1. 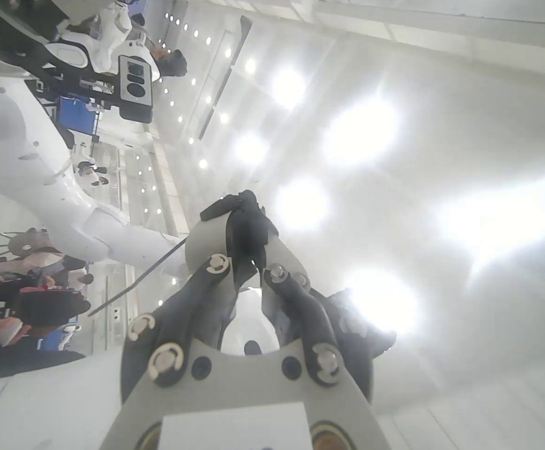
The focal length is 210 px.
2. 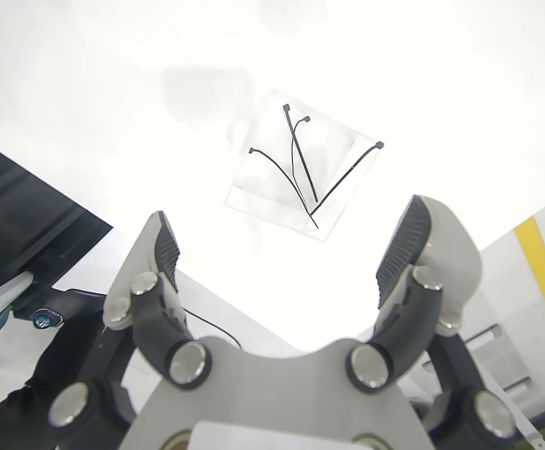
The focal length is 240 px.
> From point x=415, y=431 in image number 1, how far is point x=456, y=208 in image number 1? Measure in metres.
Between point x=415, y=431 in image number 1 and point x=456, y=208 in image number 1, the distance is 3.92 m.
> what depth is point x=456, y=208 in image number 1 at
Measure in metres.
The camera sees point x=456, y=208 in image number 1 at a depth of 3.88 m.
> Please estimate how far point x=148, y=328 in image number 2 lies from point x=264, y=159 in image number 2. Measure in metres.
Straight-line distance, point x=148, y=328 in image number 2 to point x=264, y=159 in image number 2: 0.16 m.
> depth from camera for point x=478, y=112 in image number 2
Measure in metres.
Seen from the camera, point x=478, y=112 in image number 2 lies at a depth of 0.20 m.
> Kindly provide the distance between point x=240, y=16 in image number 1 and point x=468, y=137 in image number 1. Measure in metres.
Taking depth into account, point x=240, y=16 in image number 1 and point x=468, y=137 in image number 1 are 6.68 m apart.
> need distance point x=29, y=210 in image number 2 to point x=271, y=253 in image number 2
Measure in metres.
A string stretched from point x=29, y=210 in image number 2 to point x=271, y=253 in image number 2 would measure 0.59 m.
